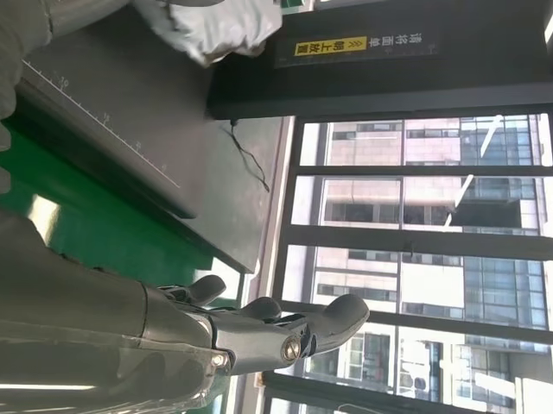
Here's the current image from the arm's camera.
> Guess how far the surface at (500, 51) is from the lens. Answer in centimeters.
41.8 centimeters
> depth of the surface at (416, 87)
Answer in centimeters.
43.4 centimeters
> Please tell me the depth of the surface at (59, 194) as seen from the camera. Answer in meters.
0.390 meters
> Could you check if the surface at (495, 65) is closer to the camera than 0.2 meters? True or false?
false
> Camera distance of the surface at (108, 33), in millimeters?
334 millimeters
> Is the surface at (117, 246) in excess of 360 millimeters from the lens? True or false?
true
